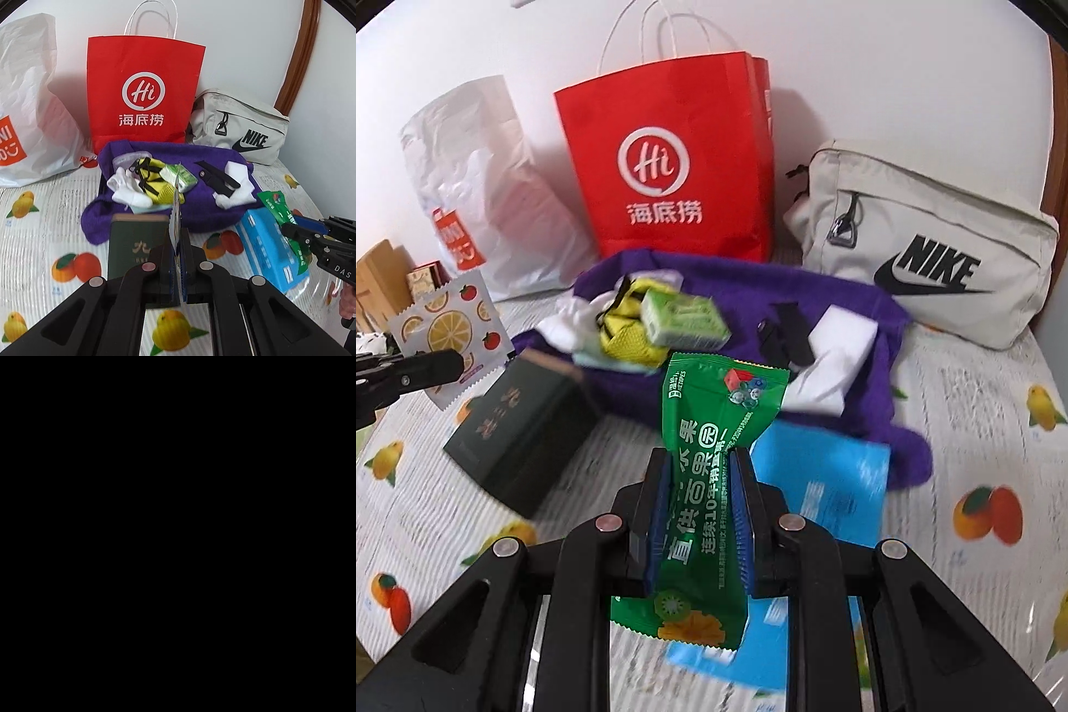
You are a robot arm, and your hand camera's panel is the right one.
**Calculate the distance from the blue box seen at x=824, y=477 to the green snack packet seen at x=710, y=439. A rough figure will do.**
about 86 mm

**So is pixel x=676, y=179 further from the camera than 600 mm, would you say?**
nope

**how much further back is pixel x=794, y=404 compared to the blue box seen at x=824, y=477
A rough figure will do.**
about 75 mm

**quick q: pixel x=689, y=438 under 300 mm from the cam?**
yep

**Please compare the green snack packet seen at x=710, y=439 and pixel x=669, y=205 and say which is nearer to the camera.**
the green snack packet seen at x=710, y=439

**Tell me how far into the scene pixel x=550, y=434 sits, measured from the camera. A rough figure will do.**
about 228 mm

**I want to know how far pixel x=776, y=270 is from the camera. A rough figure will do.**
about 368 mm

